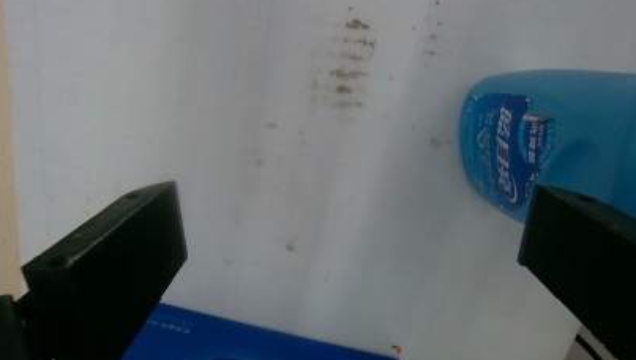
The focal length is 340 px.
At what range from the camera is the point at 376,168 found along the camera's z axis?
265 mm

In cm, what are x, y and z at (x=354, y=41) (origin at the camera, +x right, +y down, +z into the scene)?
(2.6, -9.8, 24.3)

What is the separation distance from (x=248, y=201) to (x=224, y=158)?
1.55 inches

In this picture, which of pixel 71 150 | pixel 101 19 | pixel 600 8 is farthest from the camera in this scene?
pixel 71 150

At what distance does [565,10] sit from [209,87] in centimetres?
25.5

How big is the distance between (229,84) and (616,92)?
224 millimetres

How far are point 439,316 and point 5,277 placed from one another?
0.405 m

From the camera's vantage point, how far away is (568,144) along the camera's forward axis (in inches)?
5.14

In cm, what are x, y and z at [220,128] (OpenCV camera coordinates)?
(-7.7, -4.0, 26.6)

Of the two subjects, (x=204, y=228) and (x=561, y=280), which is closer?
(x=561, y=280)

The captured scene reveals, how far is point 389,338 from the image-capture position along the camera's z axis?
0.303 m

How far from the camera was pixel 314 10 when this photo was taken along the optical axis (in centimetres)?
24.0

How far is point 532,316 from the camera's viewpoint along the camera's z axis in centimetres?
28.8

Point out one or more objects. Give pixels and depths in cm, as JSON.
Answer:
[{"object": "bottle", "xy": [559, 135], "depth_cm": 13.6}]

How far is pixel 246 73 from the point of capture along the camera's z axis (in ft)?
0.834

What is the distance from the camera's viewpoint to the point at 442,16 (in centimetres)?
23.5

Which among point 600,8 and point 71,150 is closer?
point 600,8

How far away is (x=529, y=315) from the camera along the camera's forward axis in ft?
0.944
